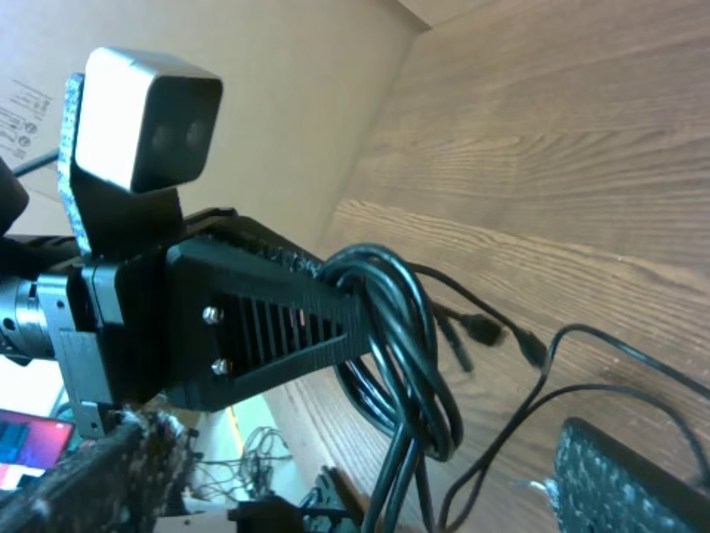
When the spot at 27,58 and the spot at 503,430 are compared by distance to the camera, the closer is the spot at 503,430.
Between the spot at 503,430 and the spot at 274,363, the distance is 0.331 metres.
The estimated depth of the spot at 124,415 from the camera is 0.165 metres.
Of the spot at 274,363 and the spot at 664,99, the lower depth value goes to the spot at 274,363.
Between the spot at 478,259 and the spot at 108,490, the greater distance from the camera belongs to the spot at 478,259.
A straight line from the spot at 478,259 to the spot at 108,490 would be 0.522 metres long.
